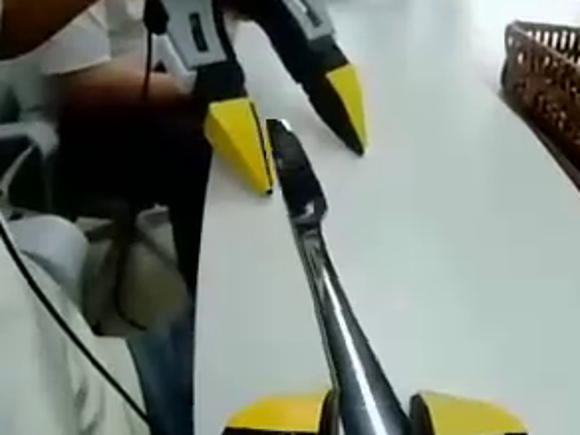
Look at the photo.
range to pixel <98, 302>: 1087 mm.
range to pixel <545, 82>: 224 mm.
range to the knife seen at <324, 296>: 153 mm.
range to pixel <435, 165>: 215 mm.
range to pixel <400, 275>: 159 mm.
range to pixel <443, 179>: 204 mm.
